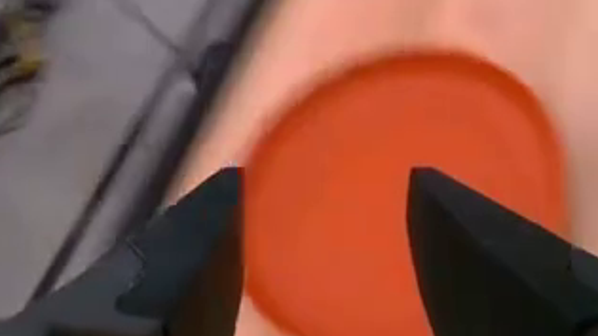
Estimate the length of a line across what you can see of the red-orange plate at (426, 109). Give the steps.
True span ≈ 20.1 cm
Opposite edges: (266, 316), (523, 85)
Span in the image = √((523 - 266)² + (316 - 85)²) = 346 px
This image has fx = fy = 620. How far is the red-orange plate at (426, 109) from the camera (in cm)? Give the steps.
Distance = focal length × true span / span in the image = 620 × 20.1 / 346 = 36.0 cm
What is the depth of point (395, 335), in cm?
31.1
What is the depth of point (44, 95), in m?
2.670
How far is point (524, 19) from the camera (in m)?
0.425
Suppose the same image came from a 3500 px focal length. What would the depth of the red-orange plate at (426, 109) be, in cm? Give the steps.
Distance = focal length × true span / span in the image = 3500 × 20.1 / 346 = 203.3 cm
